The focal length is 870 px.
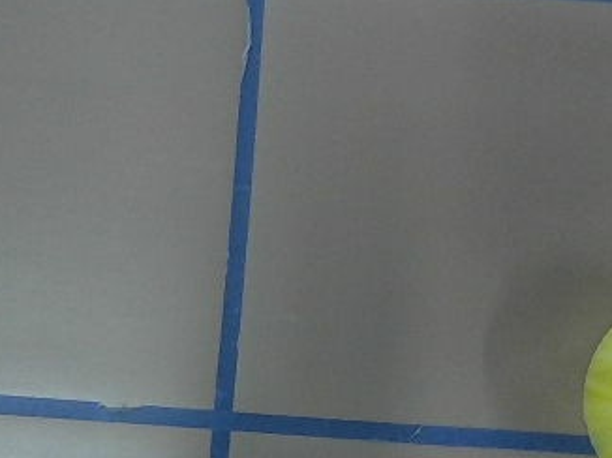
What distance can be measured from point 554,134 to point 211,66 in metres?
0.18

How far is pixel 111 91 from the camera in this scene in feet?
1.49

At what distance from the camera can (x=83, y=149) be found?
44.9 cm

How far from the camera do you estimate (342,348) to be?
1.497ft

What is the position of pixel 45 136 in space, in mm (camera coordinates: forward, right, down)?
(447, -135, -49)

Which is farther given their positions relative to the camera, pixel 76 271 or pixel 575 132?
pixel 575 132

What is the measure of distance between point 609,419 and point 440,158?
0.16m

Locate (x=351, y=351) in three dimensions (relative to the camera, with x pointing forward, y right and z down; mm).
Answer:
(457, 24, 64)

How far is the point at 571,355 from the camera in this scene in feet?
1.55

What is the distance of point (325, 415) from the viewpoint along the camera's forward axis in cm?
45.1

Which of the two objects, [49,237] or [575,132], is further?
[575,132]

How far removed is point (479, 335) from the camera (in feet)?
1.53

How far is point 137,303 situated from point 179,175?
0.07 meters

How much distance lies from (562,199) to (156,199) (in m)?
0.21

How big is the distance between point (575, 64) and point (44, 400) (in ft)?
1.08

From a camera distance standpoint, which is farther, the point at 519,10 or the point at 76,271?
the point at 519,10

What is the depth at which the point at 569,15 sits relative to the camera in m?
0.49

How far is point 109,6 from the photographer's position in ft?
1.51

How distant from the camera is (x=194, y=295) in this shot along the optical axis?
1.472 ft

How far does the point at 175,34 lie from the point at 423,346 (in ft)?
0.69

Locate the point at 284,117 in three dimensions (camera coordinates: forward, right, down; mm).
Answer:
(465, -12, -58)
